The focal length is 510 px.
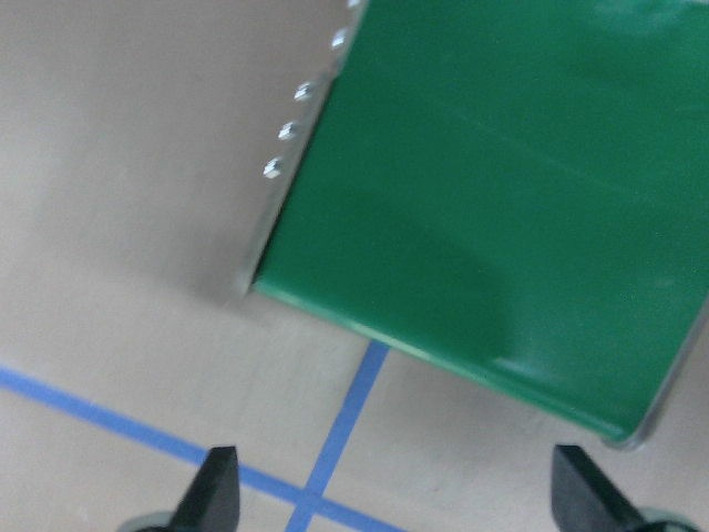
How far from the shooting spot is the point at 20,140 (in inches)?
9.29

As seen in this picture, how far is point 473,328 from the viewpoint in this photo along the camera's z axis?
7.13 inches

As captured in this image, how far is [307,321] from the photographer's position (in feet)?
0.82

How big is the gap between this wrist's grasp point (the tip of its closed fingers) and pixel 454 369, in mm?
39

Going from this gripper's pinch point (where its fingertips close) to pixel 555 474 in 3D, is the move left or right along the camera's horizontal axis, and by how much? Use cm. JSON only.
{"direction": "right", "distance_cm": 4.3}

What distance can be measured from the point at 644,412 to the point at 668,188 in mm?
81

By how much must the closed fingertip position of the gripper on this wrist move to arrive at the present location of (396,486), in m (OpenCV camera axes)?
(0.007, 0.055, 0.102)

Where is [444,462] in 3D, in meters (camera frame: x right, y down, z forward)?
(0.044, 0.101, 0.262)

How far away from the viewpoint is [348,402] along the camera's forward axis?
25.6 centimetres

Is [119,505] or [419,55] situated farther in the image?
[119,505]

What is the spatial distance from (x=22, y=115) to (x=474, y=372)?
22.9 cm

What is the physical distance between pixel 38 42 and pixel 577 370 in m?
0.27

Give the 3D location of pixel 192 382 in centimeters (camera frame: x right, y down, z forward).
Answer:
(-8.2, 5.8, 25.2)

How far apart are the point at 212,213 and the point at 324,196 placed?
0.09 meters

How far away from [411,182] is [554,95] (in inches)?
2.19

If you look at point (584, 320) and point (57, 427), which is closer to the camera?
point (584, 320)

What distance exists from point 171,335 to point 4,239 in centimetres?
8.9

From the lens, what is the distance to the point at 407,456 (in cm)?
26.1

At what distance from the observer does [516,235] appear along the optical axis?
177 millimetres

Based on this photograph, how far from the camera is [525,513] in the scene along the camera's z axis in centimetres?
26.8

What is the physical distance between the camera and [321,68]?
0.24m

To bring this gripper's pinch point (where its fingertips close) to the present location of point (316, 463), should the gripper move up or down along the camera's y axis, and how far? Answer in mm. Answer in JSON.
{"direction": "down", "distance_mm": 42}

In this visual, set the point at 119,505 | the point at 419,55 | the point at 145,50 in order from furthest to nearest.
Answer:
1. the point at 119,505
2. the point at 145,50
3. the point at 419,55

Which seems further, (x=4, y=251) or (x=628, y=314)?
(x=4, y=251)

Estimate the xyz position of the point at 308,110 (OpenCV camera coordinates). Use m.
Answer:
(-0.017, -0.052, 0.170)

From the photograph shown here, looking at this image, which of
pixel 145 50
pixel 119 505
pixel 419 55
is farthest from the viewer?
pixel 119 505

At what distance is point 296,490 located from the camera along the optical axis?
261 mm
